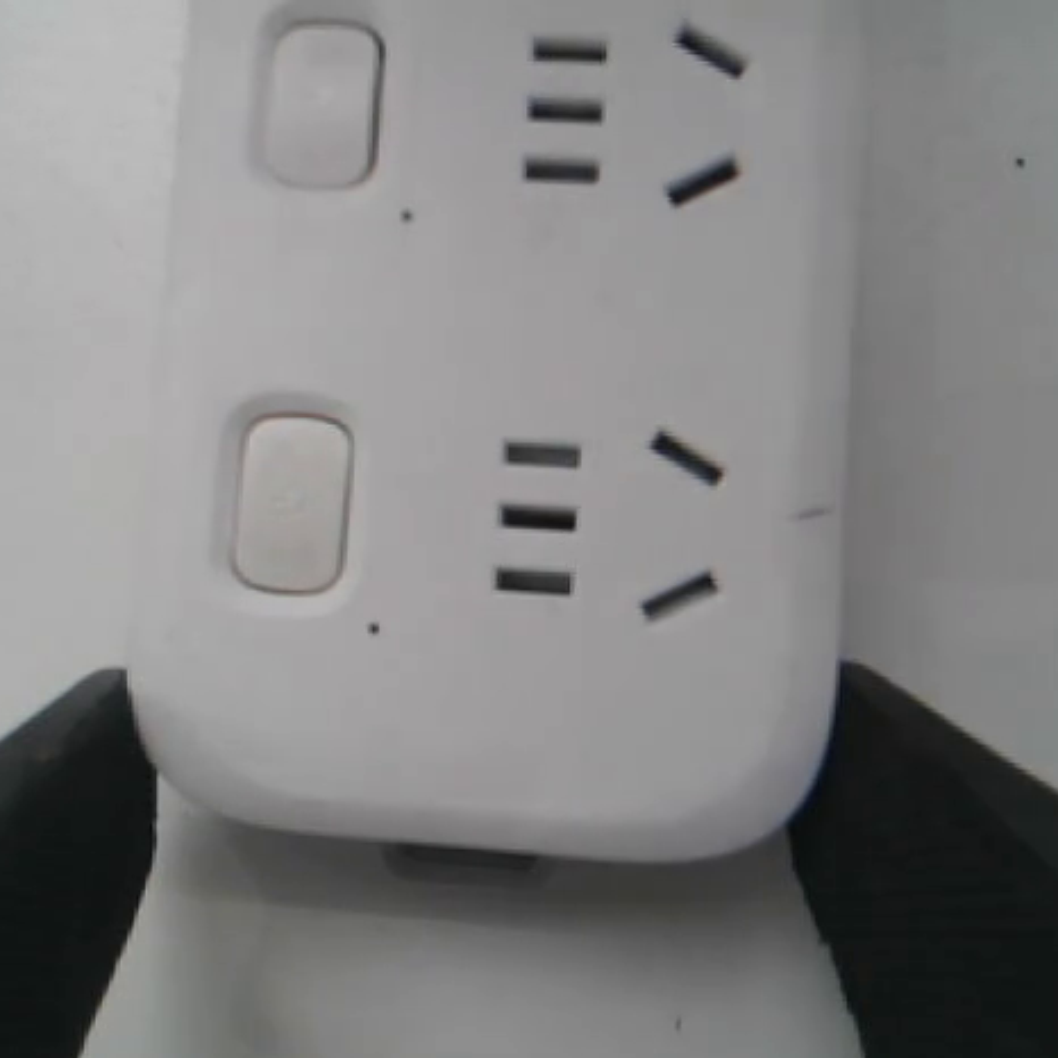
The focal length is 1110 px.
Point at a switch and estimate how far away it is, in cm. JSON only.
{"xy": [328, 62], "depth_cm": 11.8}
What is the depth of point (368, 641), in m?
0.110
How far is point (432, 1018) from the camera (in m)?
0.134
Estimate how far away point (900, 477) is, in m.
0.138
